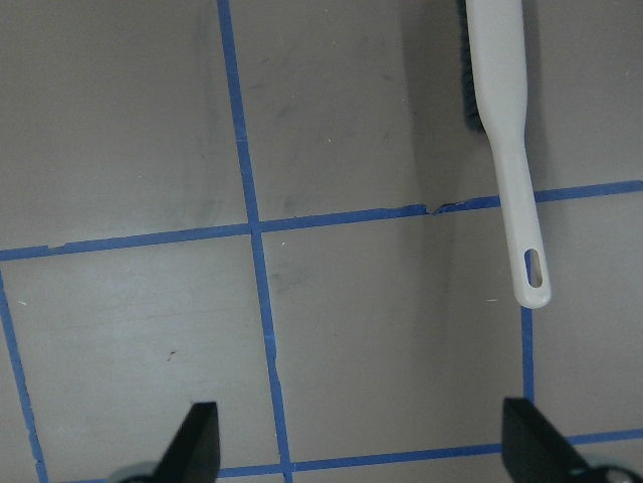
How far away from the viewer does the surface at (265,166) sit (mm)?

408 mm

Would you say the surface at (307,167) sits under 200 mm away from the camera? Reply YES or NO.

NO

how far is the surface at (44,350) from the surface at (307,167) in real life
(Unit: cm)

30.5 cm

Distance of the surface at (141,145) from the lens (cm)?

40.6 cm

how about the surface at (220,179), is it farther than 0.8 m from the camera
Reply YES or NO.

NO

